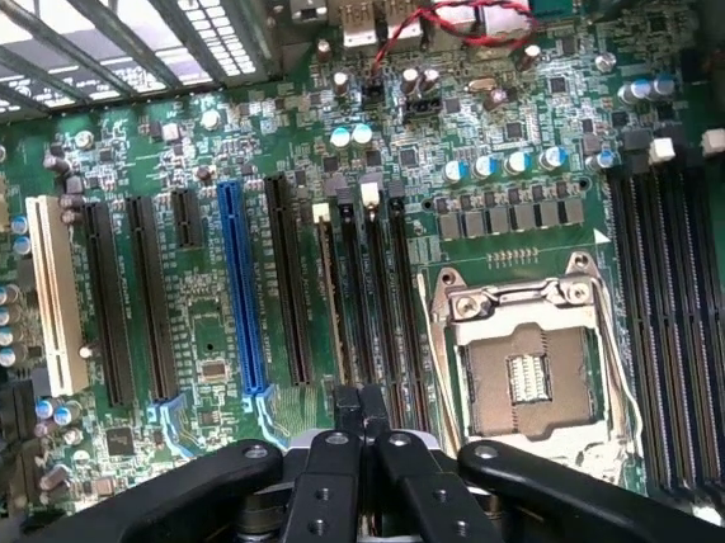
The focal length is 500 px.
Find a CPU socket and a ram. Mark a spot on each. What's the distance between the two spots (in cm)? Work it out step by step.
CPU socket: at (523, 374), depth: about 21.0 cm
Ram: at (330, 298), depth: about 21.2 cm
Gap across the image: about 8.8 cm
Depth gap = 21.2 - 21.0 = 0.2 cm
Total distance = sqrt(gap across the image^2 + depth gap^2) = sqrt(8.8^2 + 0.2^2) = 8.8 cm
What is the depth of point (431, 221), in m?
0.214
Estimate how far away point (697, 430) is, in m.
0.205
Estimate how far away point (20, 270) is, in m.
0.220
